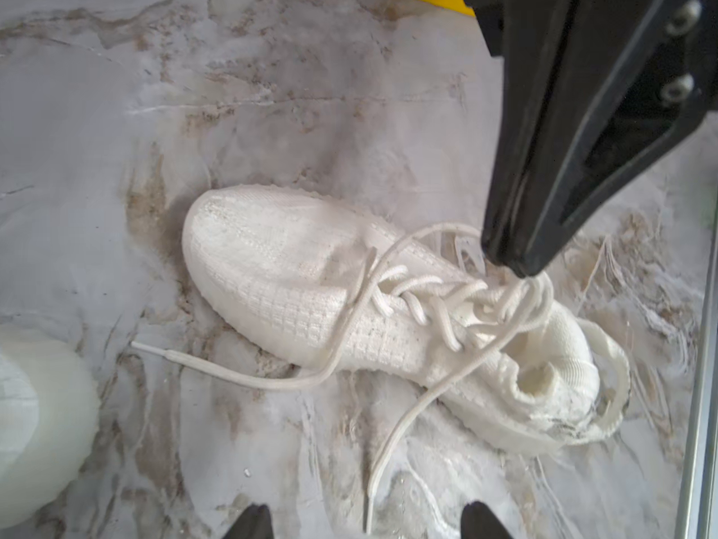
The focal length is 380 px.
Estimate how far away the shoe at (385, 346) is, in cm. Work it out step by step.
Real size ≈ 21.4 cm
Endpoints: (197, 199), (520, 452)
Apparent size = √((520 - 197)² + (452 - 199)²) = 410 px
Distance from the camera = focal length × real size / apparent size = 380 × 21.4 / 410 = 19.8 cm
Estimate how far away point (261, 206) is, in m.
0.195
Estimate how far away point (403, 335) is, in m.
0.179
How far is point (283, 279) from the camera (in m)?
0.187
